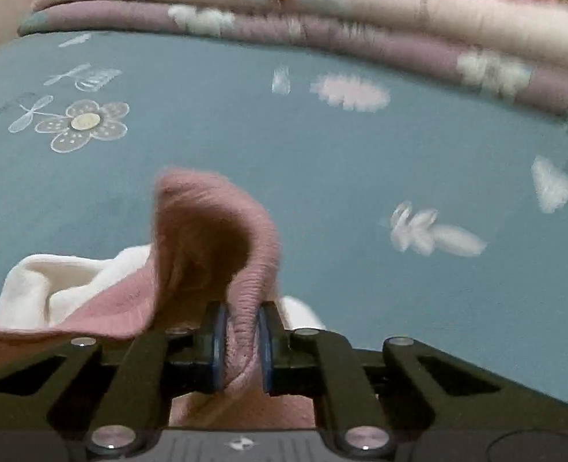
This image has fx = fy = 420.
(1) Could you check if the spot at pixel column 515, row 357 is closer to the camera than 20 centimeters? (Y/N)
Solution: N
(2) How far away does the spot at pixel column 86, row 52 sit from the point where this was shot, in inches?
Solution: Close to 35.9 inches.
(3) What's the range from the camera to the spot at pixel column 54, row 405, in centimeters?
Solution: Depth: 5.9 centimeters.
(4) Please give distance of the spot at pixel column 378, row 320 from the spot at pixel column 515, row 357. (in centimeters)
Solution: That's roughly 14.1 centimeters.
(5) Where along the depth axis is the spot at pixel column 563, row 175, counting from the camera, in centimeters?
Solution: 60.6 centimeters.
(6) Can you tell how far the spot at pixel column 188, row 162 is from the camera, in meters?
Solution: Estimated at 0.560 meters.
